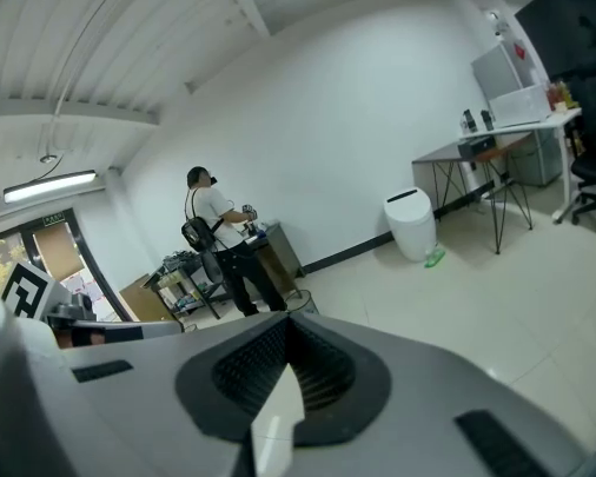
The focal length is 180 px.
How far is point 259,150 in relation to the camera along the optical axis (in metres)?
1.767

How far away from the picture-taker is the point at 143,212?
7.442 ft

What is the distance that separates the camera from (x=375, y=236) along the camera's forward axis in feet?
6.383

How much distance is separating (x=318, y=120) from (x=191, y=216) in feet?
4.987

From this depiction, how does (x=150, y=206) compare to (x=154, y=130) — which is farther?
(x=150, y=206)

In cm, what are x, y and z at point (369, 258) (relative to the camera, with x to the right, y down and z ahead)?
(76.6, 21.9, 185.7)

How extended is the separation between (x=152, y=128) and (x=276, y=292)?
2701 millimetres

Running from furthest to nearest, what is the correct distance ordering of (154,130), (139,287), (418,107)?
(139,287), (154,130), (418,107)

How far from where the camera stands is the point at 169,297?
2.363 metres

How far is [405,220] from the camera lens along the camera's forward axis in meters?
1.251

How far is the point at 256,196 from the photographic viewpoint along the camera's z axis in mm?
1958

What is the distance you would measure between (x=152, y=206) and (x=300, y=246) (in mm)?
2315

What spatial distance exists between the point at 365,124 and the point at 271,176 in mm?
1128

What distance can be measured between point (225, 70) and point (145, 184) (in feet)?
6.487

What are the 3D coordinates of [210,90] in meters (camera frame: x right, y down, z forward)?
(-1.019, -1.742, 1.556)

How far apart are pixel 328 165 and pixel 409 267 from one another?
1.245m

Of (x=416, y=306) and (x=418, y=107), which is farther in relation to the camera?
(x=418, y=107)

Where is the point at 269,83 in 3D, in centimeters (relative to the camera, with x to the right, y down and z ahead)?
(-28.8, -164.7, 148.6)

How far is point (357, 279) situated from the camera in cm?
164.6

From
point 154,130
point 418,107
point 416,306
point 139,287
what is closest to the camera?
point 416,306

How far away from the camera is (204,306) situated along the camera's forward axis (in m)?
2.607

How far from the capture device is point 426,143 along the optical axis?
1511mm

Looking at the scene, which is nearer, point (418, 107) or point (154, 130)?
point (418, 107)
